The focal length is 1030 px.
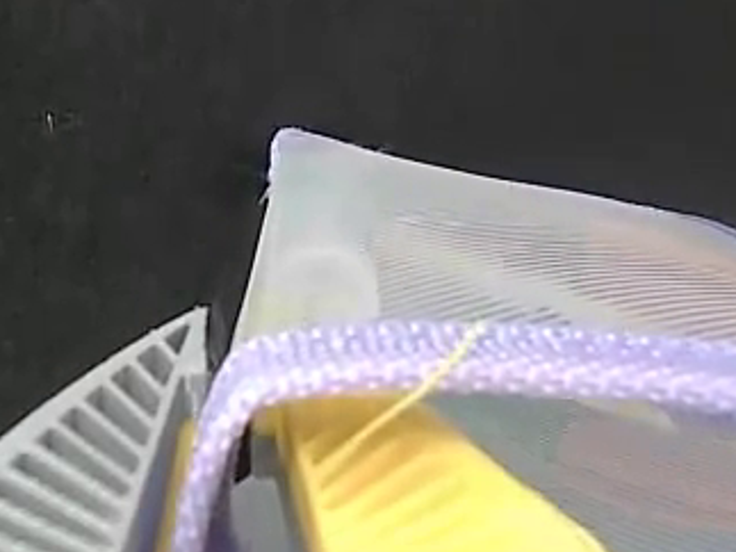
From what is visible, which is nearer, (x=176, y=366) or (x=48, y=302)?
(x=176, y=366)

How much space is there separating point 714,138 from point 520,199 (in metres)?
0.060

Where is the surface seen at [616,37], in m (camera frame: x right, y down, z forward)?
(0.066, -0.063, 0.274)

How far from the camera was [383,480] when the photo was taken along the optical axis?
0.331 ft

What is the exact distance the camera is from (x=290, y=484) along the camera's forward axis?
0.106 meters

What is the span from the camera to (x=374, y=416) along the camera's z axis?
0.110 metres

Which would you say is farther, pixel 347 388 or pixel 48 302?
pixel 48 302

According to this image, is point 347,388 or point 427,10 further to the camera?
point 427,10

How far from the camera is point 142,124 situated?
0.824ft

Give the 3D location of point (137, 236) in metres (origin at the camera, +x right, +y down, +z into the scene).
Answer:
(-0.057, -0.010, 0.256)

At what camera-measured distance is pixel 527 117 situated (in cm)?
27.2

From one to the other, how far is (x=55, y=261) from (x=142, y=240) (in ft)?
0.070

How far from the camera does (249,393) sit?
0.363ft

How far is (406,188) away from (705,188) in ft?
0.291

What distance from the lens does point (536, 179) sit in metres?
0.276

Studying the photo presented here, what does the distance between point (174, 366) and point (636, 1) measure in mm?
198

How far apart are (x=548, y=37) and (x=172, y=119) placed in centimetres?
10.1

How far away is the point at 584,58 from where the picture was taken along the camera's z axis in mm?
273

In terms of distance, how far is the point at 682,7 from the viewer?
0.276 meters

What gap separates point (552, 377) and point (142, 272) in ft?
0.531

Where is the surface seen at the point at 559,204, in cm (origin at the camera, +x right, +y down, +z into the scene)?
(5.0, -1.9, 27.2)
